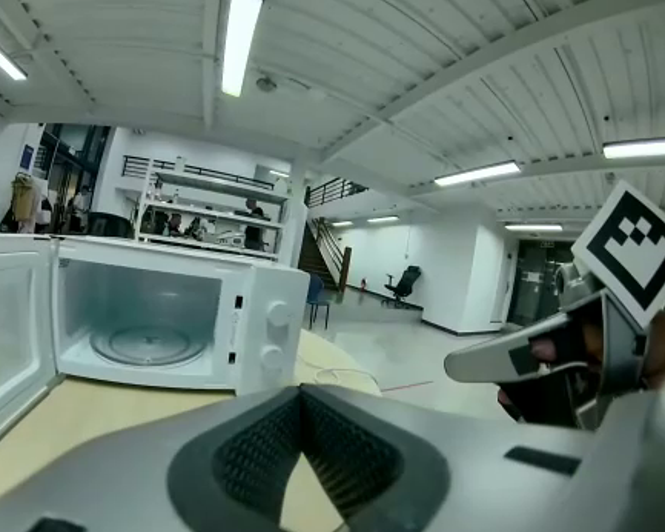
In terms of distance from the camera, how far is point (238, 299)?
0.371m

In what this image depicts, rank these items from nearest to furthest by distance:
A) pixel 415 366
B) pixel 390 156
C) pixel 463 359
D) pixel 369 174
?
pixel 463 359 < pixel 415 366 < pixel 390 156 < pixel 369 174

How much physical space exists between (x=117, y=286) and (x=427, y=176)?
457.7 centimetres

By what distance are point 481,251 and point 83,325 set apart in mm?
5728

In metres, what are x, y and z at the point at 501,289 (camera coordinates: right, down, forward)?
(4.174, 0.562, 5.228)

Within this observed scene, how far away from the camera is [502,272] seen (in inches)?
204.82

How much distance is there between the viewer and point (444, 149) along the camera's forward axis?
3.047 metres

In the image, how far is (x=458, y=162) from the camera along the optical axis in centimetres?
329.7

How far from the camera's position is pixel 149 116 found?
8.084 feet

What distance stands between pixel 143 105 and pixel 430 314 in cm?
658.6

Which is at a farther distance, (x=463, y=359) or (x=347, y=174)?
(x=347, y=174)

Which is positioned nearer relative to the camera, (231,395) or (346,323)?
(231,395)

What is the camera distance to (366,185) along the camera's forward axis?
426.1 centimetres

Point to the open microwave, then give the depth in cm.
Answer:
(178, 325), 51.4 cm

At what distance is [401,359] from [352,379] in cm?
252.8

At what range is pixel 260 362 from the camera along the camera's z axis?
0.363 metres

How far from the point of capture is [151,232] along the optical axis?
2423mm

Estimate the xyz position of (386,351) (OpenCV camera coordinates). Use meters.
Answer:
(0.722, 1.113, 2.968)
